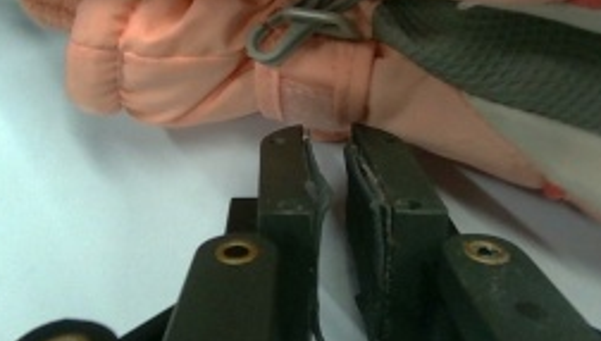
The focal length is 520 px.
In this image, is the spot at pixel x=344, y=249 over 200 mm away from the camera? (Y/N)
N
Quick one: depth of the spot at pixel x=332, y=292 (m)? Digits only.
0.094
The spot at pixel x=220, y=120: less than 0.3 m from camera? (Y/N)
Y
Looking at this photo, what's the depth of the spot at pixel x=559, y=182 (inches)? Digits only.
3.7
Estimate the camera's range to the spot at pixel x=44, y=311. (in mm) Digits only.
118
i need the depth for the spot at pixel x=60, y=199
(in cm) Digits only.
13.1
